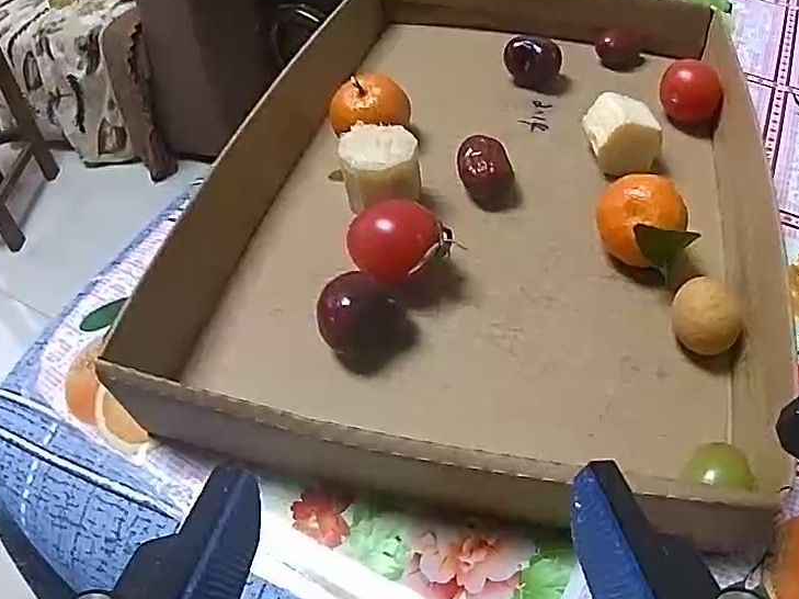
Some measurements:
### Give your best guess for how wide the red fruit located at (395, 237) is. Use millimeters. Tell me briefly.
31 mm

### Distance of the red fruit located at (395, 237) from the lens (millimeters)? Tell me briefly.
227 mm, roughly.

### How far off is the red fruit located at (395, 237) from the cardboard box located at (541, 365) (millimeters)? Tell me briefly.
approx 65 mm

